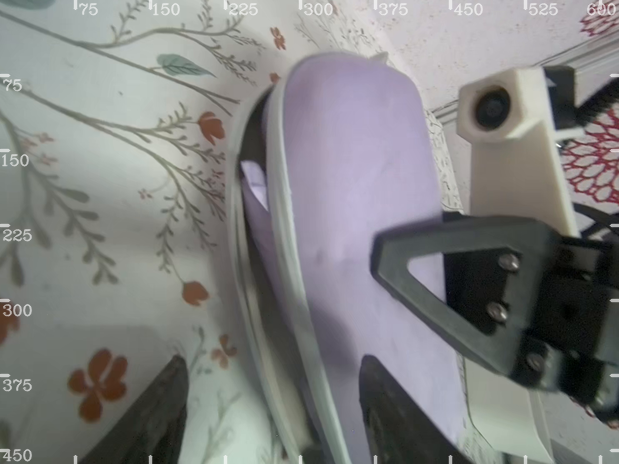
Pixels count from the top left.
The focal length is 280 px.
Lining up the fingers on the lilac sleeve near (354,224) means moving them 27 millimetres right and 37 millimetres up.
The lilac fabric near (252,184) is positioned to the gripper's left.
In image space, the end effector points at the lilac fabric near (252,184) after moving up.
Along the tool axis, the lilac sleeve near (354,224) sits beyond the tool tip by 28 millimetres.
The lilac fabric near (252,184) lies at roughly 109 millimetres from the camera.
